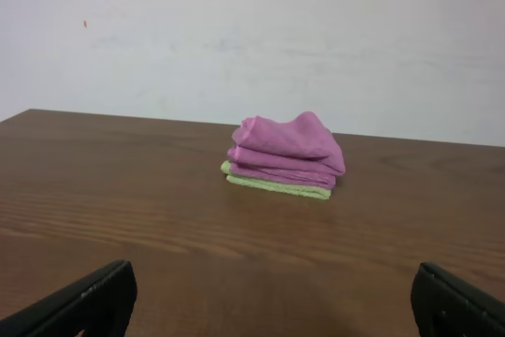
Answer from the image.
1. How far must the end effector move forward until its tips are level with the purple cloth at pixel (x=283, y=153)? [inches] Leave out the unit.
11.9
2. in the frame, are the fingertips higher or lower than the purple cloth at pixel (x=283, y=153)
lower
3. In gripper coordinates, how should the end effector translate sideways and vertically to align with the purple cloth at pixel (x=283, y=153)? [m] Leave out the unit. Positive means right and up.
(+0.017, -0.087)
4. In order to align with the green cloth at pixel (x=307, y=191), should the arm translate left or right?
right
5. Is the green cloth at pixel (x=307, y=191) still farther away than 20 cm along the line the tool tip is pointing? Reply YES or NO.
YES
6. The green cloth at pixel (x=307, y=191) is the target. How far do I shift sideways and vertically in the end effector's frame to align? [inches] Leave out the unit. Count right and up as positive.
(+2.0, -5.5)
